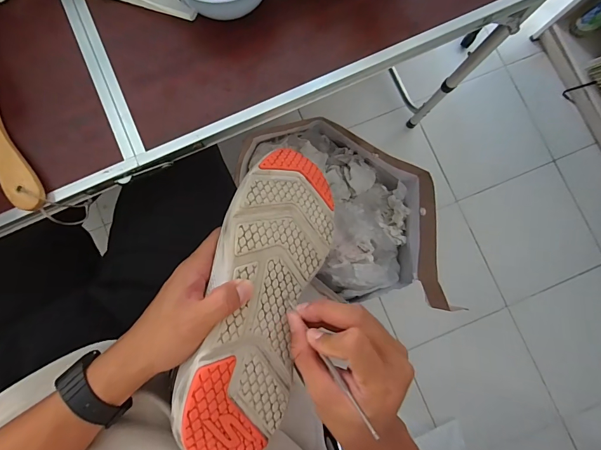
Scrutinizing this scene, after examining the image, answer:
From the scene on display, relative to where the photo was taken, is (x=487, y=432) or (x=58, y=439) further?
(x=487, y=432)

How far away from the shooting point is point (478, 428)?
948 mm

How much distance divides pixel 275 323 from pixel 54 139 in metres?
0.28

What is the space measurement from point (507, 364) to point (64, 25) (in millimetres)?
1120

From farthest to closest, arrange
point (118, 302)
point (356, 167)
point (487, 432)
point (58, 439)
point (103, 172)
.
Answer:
point (487, 432) → point (356, 167) → point (118, 302) → point (103, 172) → point (58, 439)

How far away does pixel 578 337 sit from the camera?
98.8cm

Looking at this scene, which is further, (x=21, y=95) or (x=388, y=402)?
(x=21, y=95)

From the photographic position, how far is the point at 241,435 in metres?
0.29

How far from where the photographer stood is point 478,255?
3.138 feet

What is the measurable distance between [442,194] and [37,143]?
2.957 ft

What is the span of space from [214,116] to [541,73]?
105.5cm

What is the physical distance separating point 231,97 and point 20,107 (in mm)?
217

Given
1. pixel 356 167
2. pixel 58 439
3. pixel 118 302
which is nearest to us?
pixel 58 439

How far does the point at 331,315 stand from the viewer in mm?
283

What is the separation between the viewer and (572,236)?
3.010 ft

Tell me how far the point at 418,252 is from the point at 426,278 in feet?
0.17

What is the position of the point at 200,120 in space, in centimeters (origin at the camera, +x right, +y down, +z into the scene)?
(-10.0, -10.6, 34.9)

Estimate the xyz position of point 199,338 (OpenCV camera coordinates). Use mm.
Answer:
(-77, 84, 278)

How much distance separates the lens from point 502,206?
94.0 centimetres

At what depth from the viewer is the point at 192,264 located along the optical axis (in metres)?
0.31

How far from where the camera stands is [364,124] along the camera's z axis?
3.330ft

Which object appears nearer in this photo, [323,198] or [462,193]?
[323,198]

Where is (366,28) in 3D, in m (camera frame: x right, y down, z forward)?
(0.069, -0.209, 0.368)
